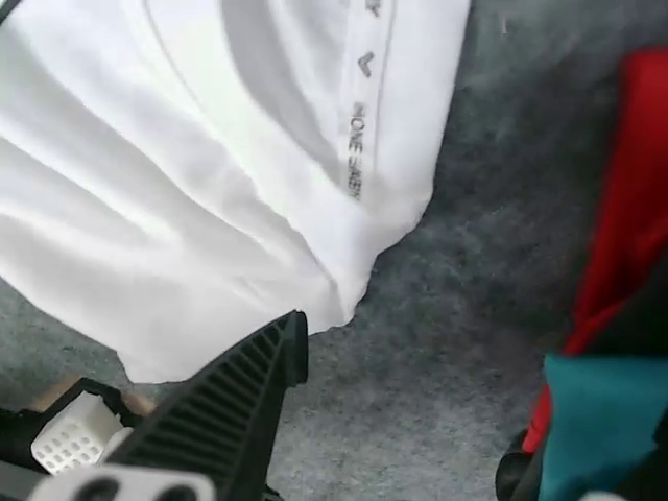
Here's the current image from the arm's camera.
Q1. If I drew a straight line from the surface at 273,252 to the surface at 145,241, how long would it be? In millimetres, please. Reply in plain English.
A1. About 48 millimeters apart.

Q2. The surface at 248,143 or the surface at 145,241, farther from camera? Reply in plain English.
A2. The more distant is the surface at 145,241.

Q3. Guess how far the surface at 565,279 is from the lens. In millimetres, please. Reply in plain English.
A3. It's roughly 151 millimeters from the lens.

